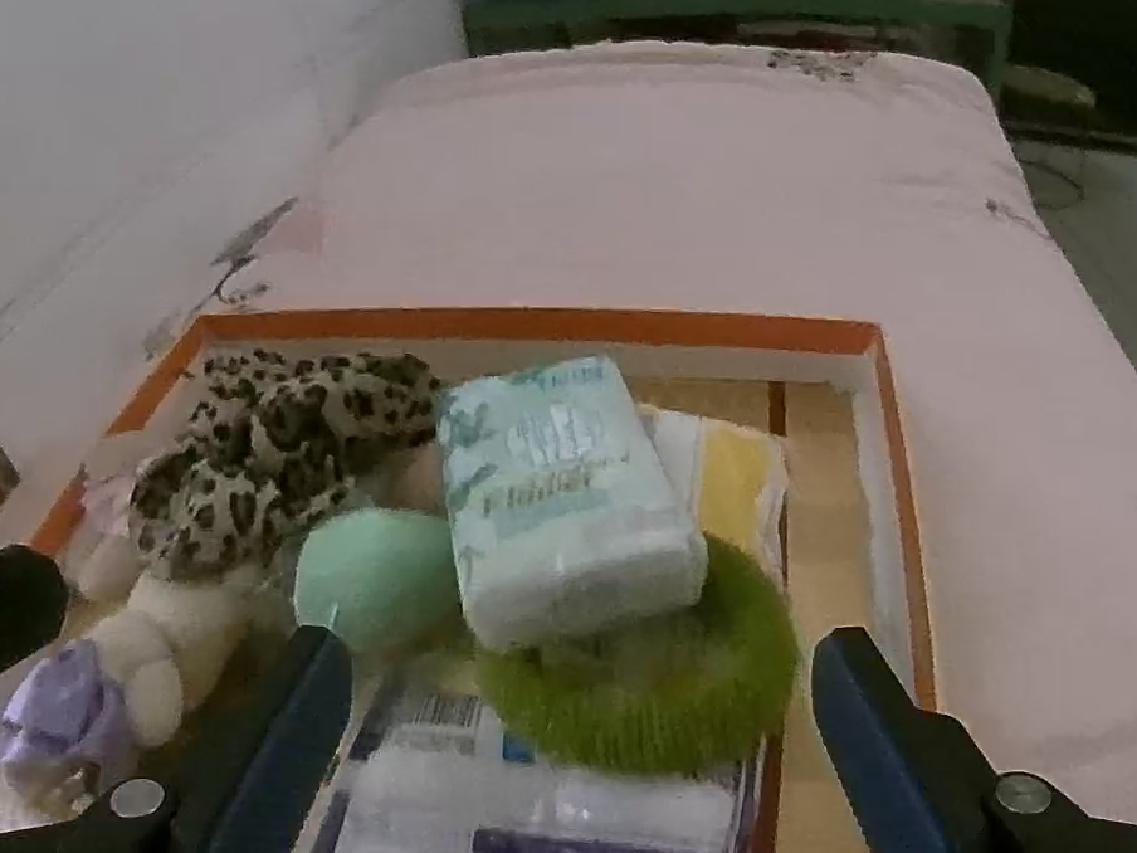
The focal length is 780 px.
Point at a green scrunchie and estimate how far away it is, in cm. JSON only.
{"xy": [681, 692], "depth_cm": 16.2}
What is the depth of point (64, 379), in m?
0.350
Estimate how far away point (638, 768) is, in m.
0.158
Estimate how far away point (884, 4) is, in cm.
91.8
